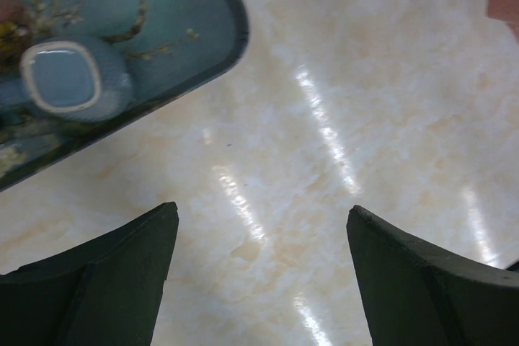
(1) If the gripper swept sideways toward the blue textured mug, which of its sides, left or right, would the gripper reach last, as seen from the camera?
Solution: Left
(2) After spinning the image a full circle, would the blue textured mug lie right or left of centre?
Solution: Left
